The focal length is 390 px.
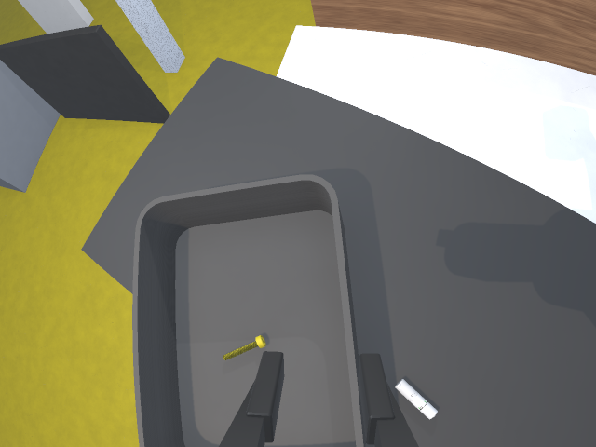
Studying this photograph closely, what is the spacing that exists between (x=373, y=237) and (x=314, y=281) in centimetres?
7.0

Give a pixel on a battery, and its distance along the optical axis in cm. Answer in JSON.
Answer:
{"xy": [416, 399], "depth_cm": 30.0}

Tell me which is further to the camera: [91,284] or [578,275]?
[91,284]

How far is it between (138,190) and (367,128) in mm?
271

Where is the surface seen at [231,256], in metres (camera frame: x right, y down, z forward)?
(-0.066, 0.033, 0.382)

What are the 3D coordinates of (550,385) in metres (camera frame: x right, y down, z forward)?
(0.231, 0.151, 0.285)

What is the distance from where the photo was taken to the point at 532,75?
0.390 metres

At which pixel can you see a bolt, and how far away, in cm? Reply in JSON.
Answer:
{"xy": [245, 348], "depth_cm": 34.2}

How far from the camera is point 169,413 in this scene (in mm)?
321

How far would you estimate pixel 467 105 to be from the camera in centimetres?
39.2

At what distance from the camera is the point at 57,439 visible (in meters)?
1.294

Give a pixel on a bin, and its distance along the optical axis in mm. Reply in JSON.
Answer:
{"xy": [237, 295], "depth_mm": 368}

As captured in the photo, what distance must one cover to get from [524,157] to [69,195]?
188.1cm

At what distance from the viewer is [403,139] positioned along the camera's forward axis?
392mm

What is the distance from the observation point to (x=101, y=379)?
1347mm

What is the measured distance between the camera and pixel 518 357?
0.301 metres

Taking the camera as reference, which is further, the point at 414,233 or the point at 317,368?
the point at 414,233

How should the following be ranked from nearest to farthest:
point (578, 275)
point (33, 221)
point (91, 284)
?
point (578, 275) → point (91, 284) → point (33, 221)

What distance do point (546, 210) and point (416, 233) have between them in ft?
0.461

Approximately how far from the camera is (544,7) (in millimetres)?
407
